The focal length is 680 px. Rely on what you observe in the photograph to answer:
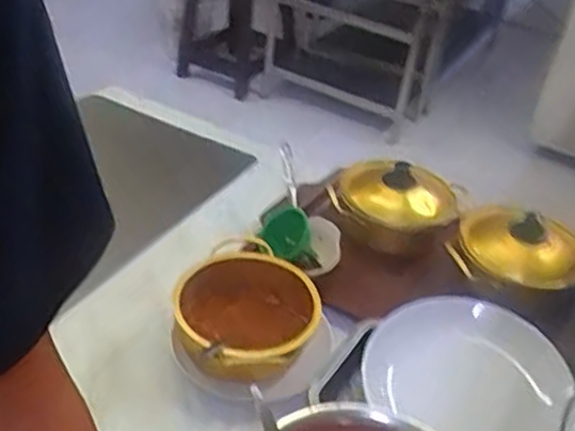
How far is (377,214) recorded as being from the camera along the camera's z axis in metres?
0.98

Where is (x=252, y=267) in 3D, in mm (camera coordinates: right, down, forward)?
(-46, 68, 893)

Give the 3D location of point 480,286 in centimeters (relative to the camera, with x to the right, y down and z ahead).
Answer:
(25.2, 9.3, 88.6)

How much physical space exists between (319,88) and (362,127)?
1.026ft

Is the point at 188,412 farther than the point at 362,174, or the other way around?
the point at 362,174

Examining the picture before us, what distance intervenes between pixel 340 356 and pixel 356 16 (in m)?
2.21

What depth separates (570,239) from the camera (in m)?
0.94

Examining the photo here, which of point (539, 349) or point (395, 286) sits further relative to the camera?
point (395, 286)

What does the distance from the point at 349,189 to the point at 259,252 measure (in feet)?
0.62

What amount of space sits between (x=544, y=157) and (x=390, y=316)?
218.6 cm

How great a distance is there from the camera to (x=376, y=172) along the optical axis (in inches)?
39.81

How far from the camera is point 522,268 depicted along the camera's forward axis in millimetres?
905

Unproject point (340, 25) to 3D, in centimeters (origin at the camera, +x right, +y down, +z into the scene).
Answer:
(22.3, -79.6, 283.9)

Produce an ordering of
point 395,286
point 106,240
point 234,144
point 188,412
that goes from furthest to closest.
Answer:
point 234,144 → point 395,286 → point 188,412 → point 106,240

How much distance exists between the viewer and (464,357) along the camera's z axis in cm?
77.9

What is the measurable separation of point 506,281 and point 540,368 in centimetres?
16.8

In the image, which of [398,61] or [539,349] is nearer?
[539,349]

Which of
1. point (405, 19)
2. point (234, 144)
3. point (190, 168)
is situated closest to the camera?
point (234, 144)

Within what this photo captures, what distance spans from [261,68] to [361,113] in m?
0.49

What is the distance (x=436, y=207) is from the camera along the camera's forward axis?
3.306ft

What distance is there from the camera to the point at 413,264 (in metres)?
0.94

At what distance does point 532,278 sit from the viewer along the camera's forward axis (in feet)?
2.92

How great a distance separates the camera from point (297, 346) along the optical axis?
77.5 cm
